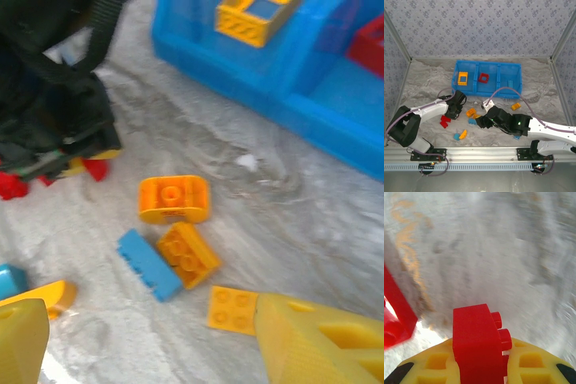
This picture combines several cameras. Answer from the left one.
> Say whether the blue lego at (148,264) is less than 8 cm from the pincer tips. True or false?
false
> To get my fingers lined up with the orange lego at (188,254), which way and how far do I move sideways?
From here, 3.3 cm to the right.
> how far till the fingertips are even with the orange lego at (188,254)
It's 14.3 cm.
